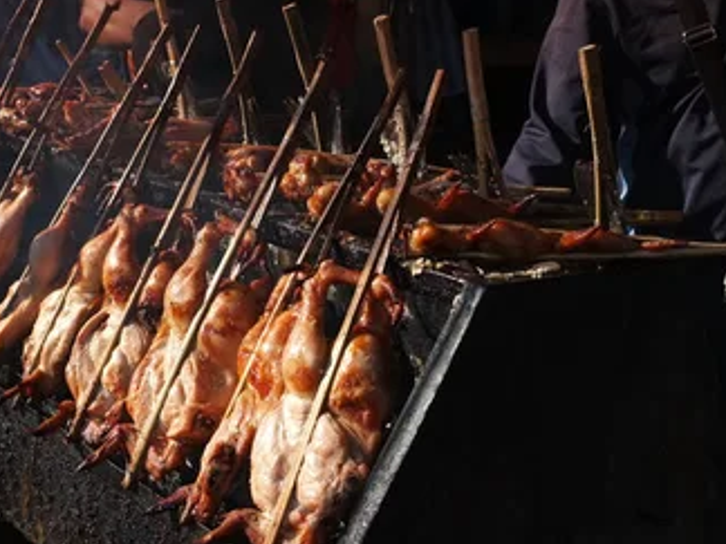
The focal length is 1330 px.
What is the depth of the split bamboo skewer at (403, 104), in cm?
296.7
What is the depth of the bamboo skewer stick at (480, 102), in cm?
292.2
